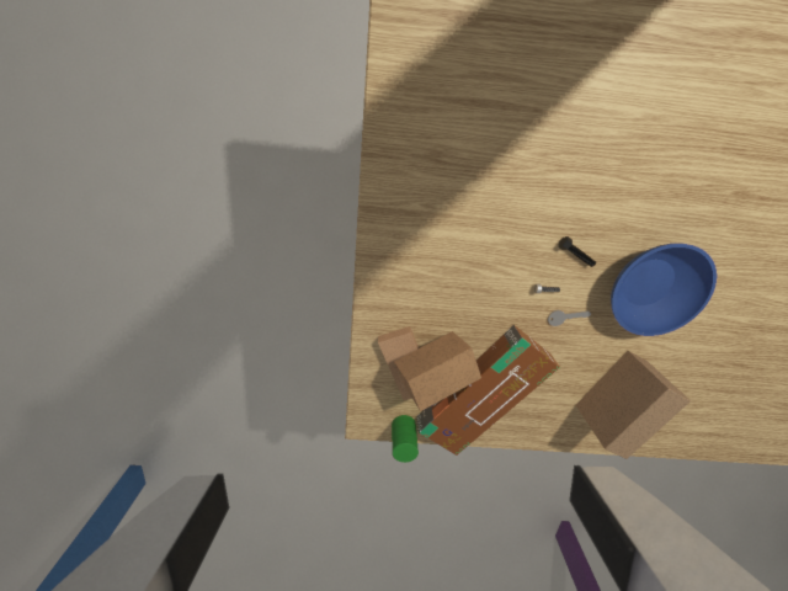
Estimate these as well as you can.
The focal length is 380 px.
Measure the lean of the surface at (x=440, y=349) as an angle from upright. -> about 0 degrees
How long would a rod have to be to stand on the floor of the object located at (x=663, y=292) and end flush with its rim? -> about 1 inch
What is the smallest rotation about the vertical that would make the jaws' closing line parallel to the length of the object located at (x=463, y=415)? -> about 50 degrees
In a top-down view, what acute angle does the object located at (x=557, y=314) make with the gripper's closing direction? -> about 15 degrees
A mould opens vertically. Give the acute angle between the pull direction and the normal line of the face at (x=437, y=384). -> about 18 degrees
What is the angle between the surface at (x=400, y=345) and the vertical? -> about 90 degrees
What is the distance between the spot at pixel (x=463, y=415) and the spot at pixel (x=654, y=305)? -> about 10 inches
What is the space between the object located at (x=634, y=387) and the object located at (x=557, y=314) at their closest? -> about 3 inches
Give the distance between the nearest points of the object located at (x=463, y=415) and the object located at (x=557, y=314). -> about 1 inch
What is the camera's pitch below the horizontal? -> about 65 degrees
